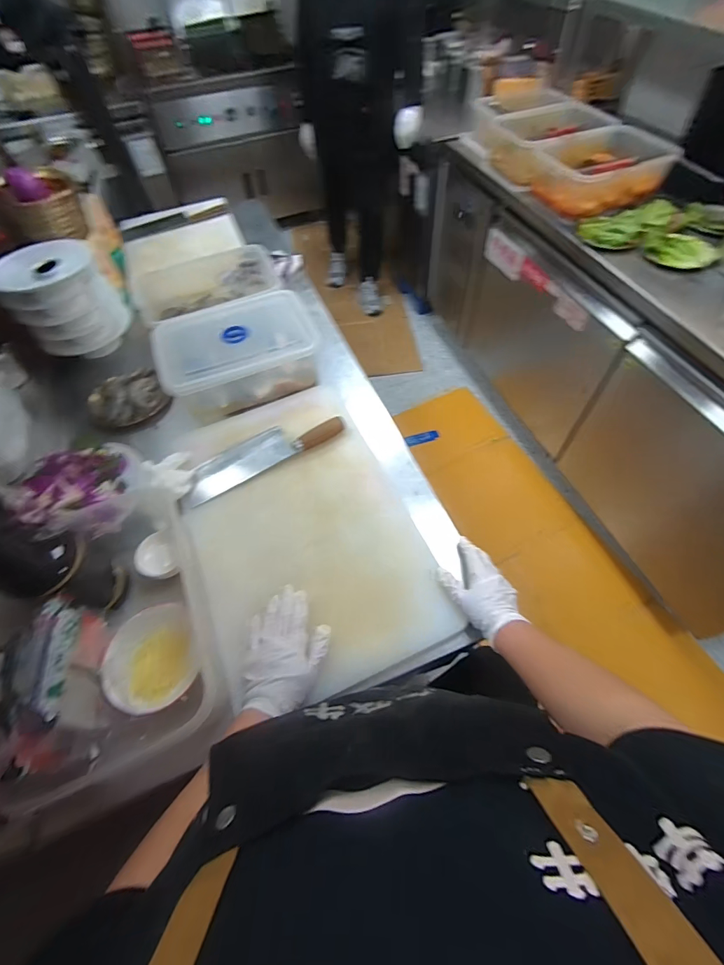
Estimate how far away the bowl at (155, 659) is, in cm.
55.2
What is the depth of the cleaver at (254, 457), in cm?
74.1
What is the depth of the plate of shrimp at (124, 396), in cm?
84.6
